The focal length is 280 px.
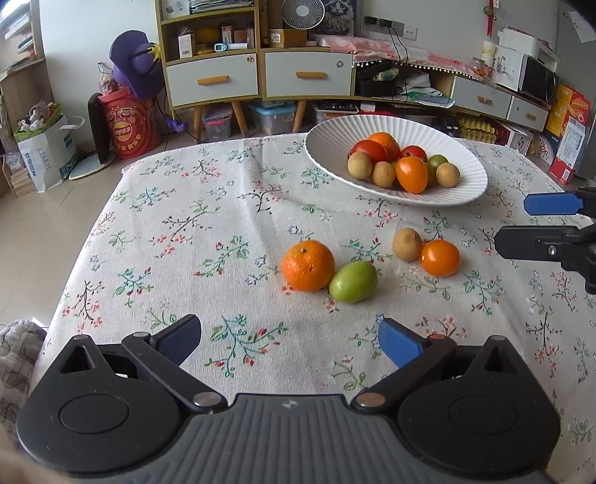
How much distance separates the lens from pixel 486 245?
0.233 meters

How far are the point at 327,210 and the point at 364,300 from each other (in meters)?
0.105

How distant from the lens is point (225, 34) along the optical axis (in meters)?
0.883

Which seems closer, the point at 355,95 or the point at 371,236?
the point at 371,236

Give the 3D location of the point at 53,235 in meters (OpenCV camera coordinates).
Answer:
(-0.904, -0.073, 0.770)

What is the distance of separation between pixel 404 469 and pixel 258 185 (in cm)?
28.2

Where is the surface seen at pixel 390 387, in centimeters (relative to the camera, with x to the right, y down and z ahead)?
(2.6, 3.4, 6.2)

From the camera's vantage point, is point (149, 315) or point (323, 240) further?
point (323, 240)

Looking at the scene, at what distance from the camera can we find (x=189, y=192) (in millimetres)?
295

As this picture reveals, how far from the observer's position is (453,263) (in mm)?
192

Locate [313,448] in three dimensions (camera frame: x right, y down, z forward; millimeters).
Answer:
(4, 36, 43)

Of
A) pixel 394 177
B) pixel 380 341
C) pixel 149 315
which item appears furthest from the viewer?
pixel 394 177

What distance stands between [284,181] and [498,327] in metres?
0.259

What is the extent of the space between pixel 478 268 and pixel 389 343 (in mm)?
154

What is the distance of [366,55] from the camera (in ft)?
2.943

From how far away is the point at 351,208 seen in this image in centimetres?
26.9

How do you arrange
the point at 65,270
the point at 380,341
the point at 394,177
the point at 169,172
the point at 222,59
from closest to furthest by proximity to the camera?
the point at 380,341
the point at 394,177
the point at 169,172
the point at 65,270
the point at 222,59

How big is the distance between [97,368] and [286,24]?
1317 millimetres

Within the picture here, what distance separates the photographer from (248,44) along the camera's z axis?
0.861 metres

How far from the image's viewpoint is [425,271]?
0.212 metres

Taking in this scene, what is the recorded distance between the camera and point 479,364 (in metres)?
0.063

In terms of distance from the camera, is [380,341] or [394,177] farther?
[394,177]

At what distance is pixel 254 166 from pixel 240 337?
0.710 feet
